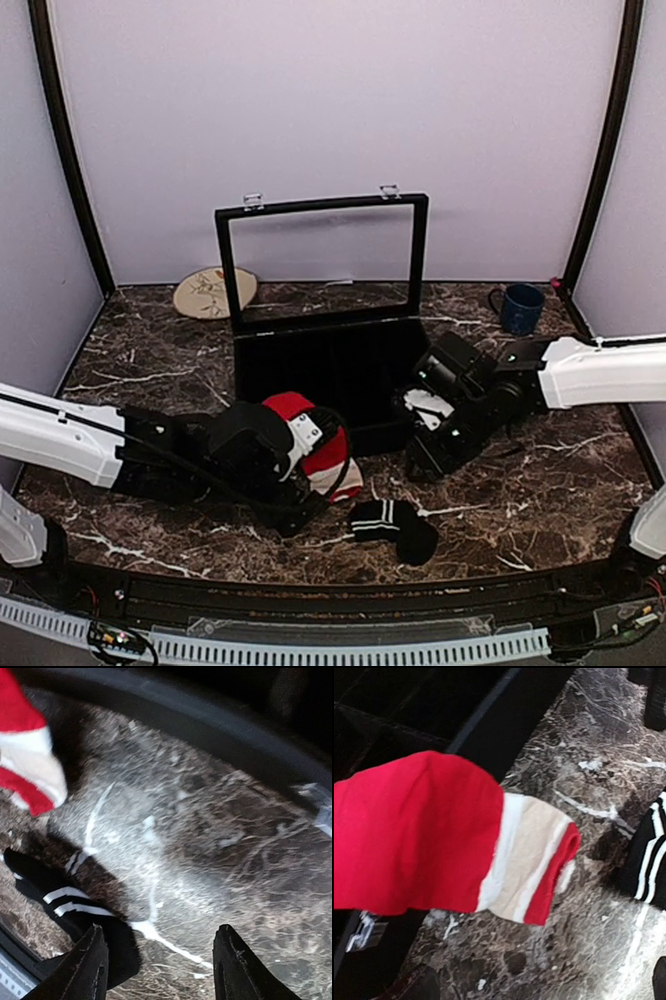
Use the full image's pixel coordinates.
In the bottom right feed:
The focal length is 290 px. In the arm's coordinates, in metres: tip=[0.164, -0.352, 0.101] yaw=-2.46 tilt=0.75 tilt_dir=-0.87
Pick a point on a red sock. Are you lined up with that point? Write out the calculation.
Red sock: at (398, 836)
Where the gripper would land if lowered straight down: (550, 954)
Gap right in the image ≈ -0.062 m
Gap up in the image ≈ 0.055 m
Image right, in the arm's axes = (cos(yaw), sin(yaw)) = (cos(-2.46), sin(-2.46)) = (-0.777, -0.630)
Image up, in the arm's axes = (-sin(yaw), cos(yaw)) = (0.630, -0.777)
Move = gap right * image right + gap up * image up = -0.062 * (-0.777, -0.630) + 0.055 * (0.630, -0.777) = (0.083, -0.004) m
Target = tip + move = (0.164, -0.352) + (0.083, -0.004) = (0.247, -0.356) m
Distance to move = sqrt(0.083^2 + (-0.004)^2) = 0.083 m
Lined up (within 0.02 m)? 0.083 >= 0.02, so no
